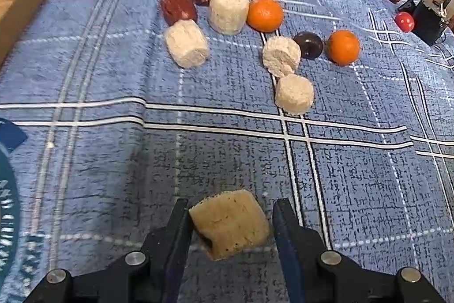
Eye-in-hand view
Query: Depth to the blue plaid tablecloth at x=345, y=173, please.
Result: 17.1 cm
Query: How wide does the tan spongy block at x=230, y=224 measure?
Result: 2.8 cm
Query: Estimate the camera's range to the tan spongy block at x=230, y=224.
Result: 10.6 cm
